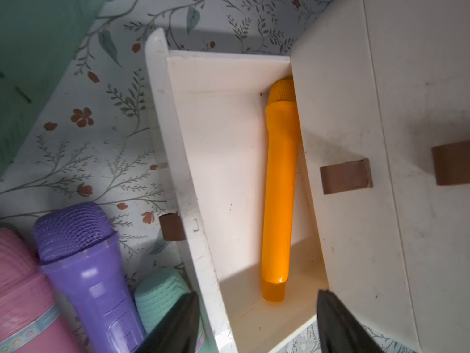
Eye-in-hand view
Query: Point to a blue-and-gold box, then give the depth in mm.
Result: I can't find the blue-and-gold box in this picture.
